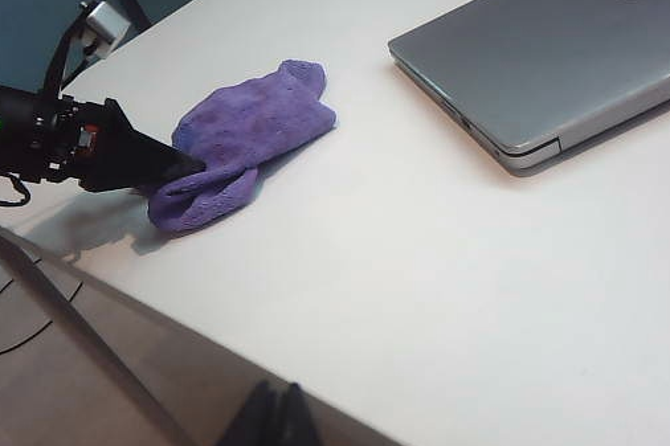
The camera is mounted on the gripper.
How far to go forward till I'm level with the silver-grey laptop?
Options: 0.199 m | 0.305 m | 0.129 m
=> 0.305 m
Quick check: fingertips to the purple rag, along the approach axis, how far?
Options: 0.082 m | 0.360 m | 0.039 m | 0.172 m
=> 0.360 m
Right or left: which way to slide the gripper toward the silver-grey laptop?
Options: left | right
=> right
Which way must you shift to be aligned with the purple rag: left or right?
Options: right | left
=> left
